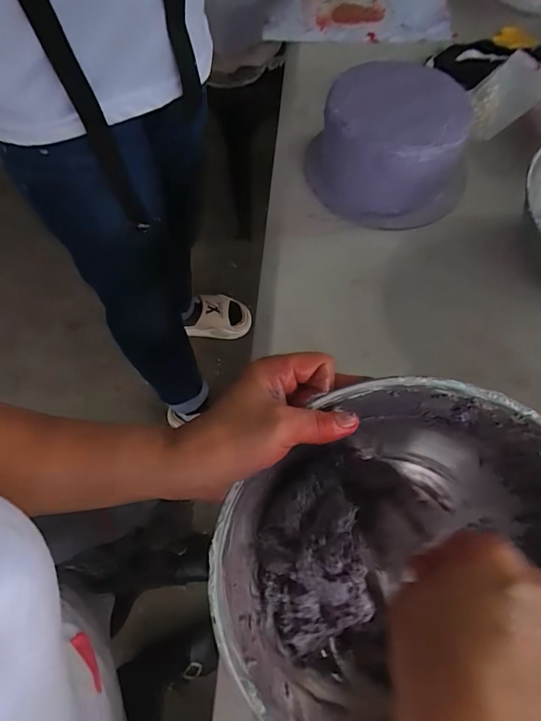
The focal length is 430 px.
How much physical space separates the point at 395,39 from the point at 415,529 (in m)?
0.69

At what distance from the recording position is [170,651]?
861mm

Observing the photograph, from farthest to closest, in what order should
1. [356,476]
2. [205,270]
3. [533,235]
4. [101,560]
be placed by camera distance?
[205,270] → [533,235] → [101,560] → [356,476]

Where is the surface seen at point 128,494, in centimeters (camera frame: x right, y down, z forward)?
(-8.4, 7.9, 25.6)

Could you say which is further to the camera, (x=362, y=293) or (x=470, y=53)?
(x=470, y=53)

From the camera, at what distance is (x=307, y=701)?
28.4 cm

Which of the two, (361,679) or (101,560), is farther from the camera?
(101,560)

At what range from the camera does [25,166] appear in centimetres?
49.8

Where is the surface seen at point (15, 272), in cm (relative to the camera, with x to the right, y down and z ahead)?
(-91.2, -31.3, 154.6)

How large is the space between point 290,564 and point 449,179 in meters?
0.45

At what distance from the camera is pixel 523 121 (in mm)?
537

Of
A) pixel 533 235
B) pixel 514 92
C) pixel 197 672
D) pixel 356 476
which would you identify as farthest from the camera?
pixel 197 672

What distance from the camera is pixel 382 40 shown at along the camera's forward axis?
2.044 ft

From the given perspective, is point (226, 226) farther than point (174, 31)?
Yes

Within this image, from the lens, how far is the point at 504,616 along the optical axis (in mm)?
161

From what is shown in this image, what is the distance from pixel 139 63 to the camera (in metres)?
0.45

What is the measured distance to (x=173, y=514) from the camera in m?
0.48

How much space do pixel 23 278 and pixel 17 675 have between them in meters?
1.64

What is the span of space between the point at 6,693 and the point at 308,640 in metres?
0.21

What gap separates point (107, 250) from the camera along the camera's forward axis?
2.130ft

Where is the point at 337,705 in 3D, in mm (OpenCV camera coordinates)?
(45, 231, 290)

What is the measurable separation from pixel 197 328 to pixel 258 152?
58.9cm

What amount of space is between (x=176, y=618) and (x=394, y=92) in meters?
1.00
